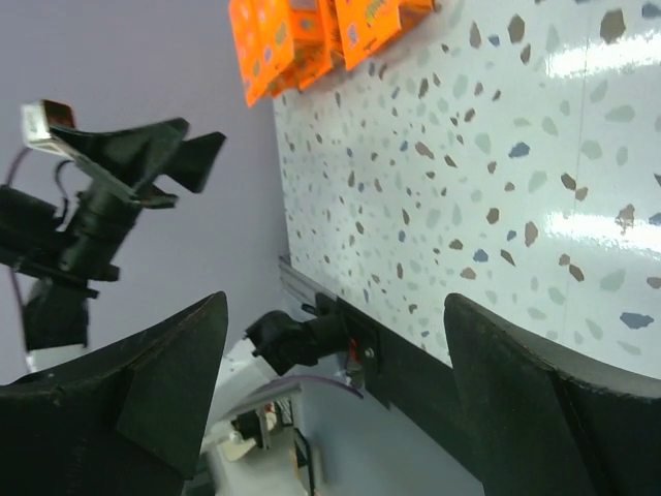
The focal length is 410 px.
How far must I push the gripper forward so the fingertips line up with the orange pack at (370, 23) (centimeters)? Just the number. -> 33.3
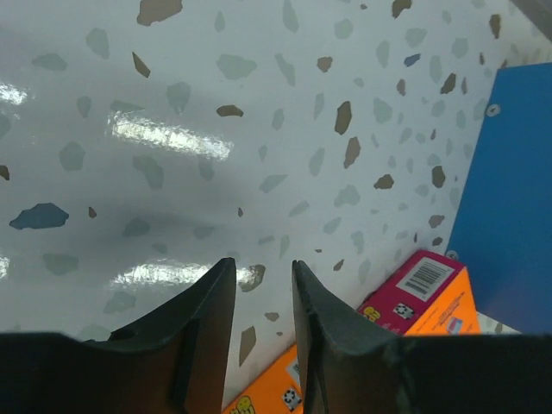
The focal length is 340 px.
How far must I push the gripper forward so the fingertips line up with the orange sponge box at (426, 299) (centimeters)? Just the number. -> 2.8
